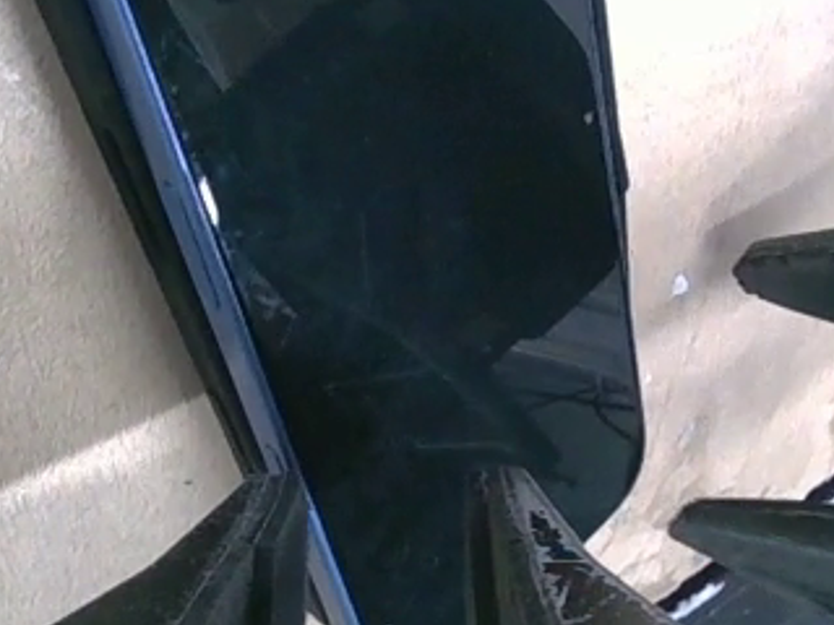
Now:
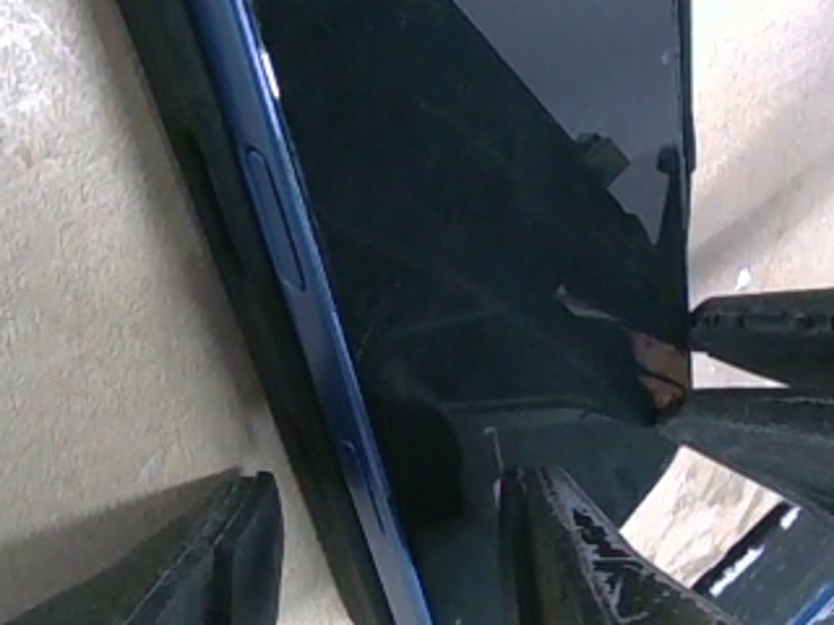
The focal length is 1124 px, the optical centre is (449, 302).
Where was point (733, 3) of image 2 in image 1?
out of view
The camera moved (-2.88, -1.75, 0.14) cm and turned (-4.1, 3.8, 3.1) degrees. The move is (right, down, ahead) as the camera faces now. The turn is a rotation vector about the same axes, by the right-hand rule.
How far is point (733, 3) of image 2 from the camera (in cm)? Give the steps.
Match in image 1: out of view, so can't triangulate
Estimated depth ≈ 18.5 cm
